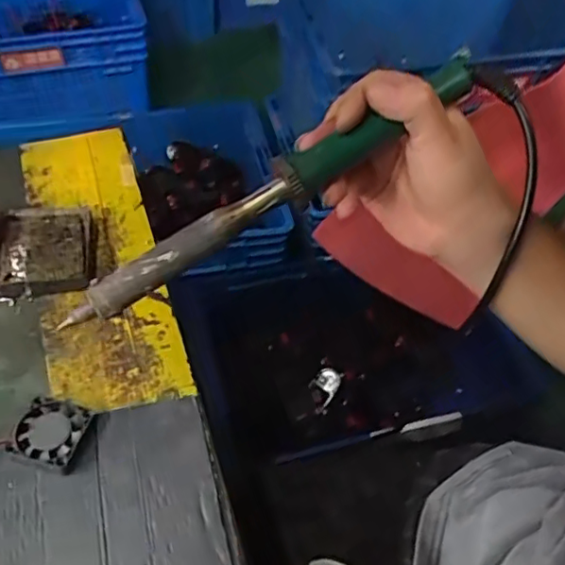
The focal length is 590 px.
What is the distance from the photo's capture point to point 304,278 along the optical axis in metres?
1.076

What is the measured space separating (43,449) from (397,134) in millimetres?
272

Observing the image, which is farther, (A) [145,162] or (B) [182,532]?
(A) [145,162]

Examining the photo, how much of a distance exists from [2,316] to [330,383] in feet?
2.636

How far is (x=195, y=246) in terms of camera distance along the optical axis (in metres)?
0.315

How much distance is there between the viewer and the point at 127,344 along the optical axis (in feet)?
1.339

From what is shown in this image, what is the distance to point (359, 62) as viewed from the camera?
1118mm

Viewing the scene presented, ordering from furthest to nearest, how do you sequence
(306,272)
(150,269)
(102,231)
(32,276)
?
(306,272) → (102,231) → (32,276) → (150,269)

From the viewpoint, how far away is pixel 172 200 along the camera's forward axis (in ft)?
3.732

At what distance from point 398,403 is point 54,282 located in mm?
823

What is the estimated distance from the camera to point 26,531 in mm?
323

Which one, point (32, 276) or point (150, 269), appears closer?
point (150, 269)

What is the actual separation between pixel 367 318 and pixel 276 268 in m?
0.243

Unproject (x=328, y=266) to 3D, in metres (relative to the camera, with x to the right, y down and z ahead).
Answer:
(0.084, -0.029, 1.092)

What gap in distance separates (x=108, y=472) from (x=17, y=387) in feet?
0.305

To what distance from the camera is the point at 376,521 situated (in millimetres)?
471

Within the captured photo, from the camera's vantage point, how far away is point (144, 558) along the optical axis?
32.1 centimetres

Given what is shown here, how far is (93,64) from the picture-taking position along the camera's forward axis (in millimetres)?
1346

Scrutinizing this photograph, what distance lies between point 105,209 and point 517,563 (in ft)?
1.274

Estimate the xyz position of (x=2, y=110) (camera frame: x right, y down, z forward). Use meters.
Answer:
(-0.720, -0.443, 1.524)

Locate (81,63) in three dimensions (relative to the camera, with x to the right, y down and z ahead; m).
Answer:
(-0.454, -0.494, 1.339)

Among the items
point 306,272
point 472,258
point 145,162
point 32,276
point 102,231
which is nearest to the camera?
point 472,258

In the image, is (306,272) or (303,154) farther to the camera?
(306,272)
